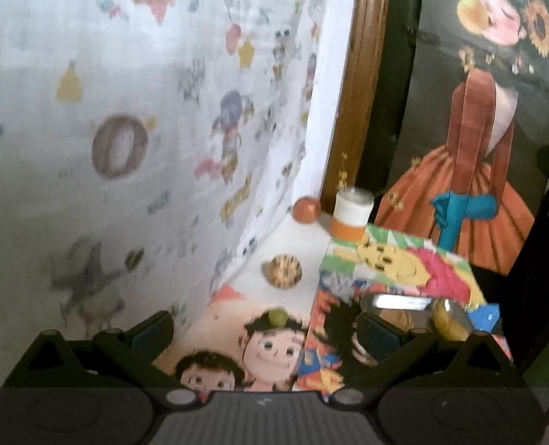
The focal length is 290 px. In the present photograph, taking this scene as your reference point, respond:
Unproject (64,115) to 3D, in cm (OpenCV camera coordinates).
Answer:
(-9.0, -4.9, 9.4)

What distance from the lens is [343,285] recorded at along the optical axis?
472 millimetres

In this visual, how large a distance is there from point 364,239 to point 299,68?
411 mm

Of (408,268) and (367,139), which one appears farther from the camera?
(367,139)

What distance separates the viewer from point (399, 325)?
33.3cm

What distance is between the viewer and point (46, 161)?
0.304 feet

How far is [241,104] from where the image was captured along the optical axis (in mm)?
245

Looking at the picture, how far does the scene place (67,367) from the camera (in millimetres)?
57

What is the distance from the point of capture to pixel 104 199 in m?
0.132

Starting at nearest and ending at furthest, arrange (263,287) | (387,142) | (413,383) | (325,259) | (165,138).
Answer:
(413,383) → (165,138) → (263,287) → (325,259) → (387,142)

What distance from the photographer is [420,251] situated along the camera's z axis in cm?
62.7

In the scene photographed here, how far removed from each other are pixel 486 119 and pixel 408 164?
0.322m

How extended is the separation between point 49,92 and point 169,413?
125 mm

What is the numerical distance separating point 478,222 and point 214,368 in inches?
36.91

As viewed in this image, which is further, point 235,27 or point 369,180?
point 369,180

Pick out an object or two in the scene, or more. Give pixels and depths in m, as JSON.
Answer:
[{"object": "small red fruit", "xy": [306, 209], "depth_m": 0.656}, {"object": "white-and-orange cup", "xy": [352, 212], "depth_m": 0.593}]

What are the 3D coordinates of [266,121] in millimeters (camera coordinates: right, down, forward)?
(-8, -116, 314)

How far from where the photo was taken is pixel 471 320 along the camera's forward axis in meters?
0.387
